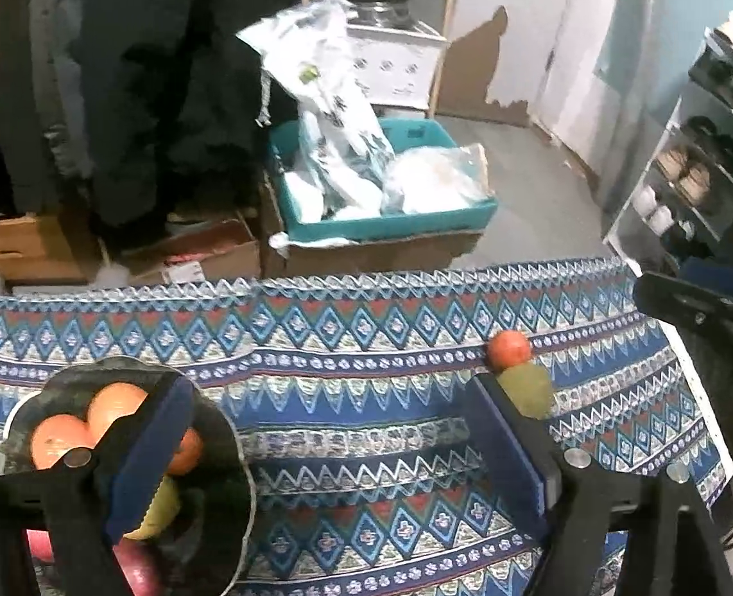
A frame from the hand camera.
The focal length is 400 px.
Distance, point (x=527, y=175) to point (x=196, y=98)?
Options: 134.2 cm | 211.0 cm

134.2 cm

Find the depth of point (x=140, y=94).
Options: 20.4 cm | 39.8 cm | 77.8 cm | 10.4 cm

39.8 cm

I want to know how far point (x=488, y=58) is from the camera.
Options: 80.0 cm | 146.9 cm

146.9 cm

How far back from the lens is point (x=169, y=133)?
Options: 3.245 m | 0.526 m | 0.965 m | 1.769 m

0.526 m

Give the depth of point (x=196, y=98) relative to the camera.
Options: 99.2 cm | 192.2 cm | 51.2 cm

51.2 cm

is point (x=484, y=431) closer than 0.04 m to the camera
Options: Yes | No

No

